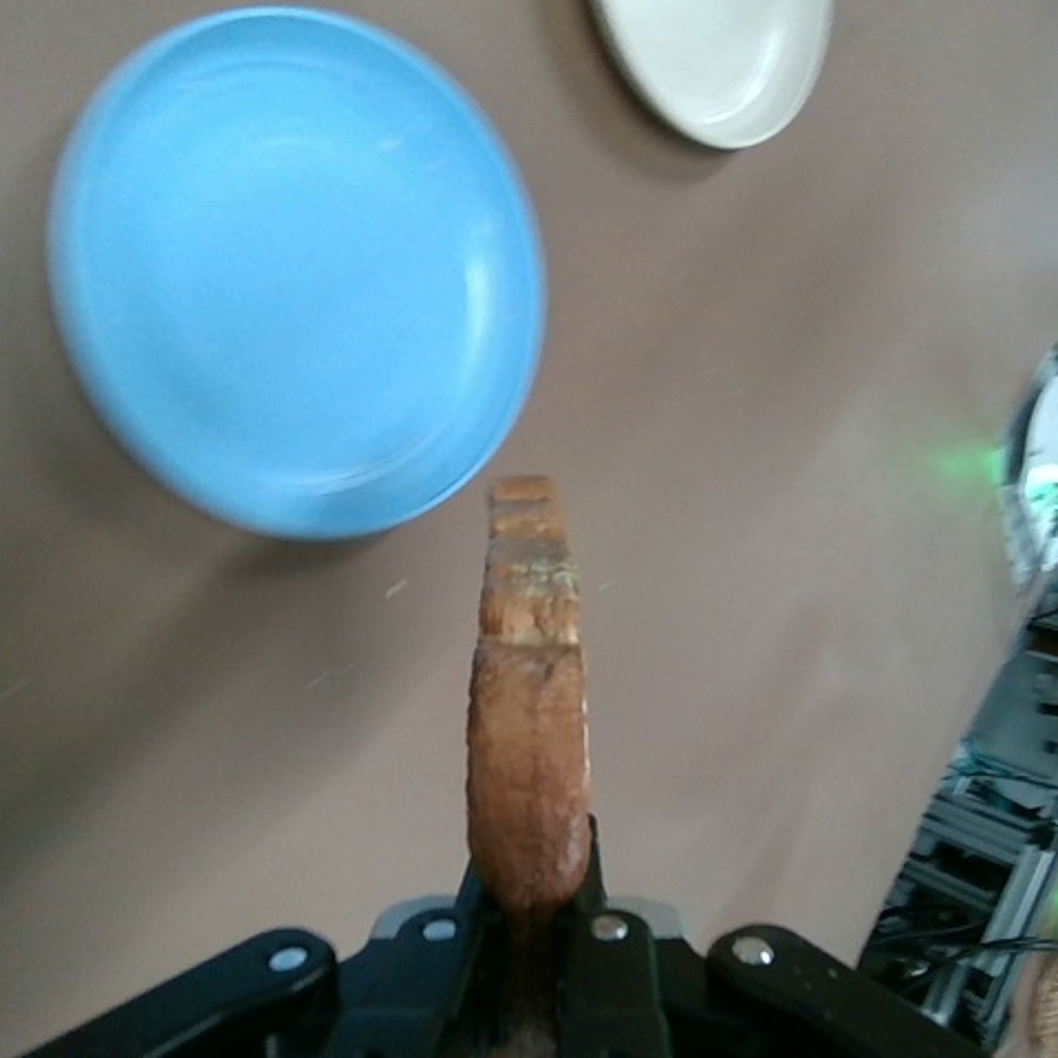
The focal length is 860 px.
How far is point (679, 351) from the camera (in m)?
0.526
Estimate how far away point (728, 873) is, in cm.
66.0
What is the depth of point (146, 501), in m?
0.327
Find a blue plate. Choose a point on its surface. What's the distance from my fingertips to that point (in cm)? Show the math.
Where the fingertips would meet: at (540, 860), depth ≈ 16.4 cm
Blue plate: at (294, 258), depth ≈ 34.5 cm
Forward = object depth − fingertip depth = 34.5 − 16.4 = 18.1 cm
Right of the fingertips ≈ -11.1 cm
Down from the fingertips ≈ -17.5 cm
Straight-line distance = √(forward² + right² + down²) = √(18.1² + (-11.1)² + (-17.5)²) = 27.5 cm
